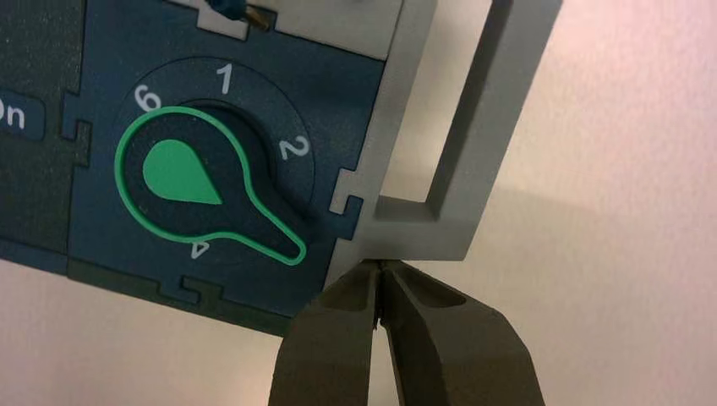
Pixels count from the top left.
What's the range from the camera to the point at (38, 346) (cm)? 25.9 centimeters.
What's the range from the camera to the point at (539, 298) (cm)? 22.5 centimeters.
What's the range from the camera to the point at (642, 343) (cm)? 22.9 centimeters.
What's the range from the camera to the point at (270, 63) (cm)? 11.2 centimeters.
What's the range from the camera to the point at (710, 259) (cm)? 21.1 centimeters.
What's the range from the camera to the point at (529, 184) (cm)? 20.7 centimeters.
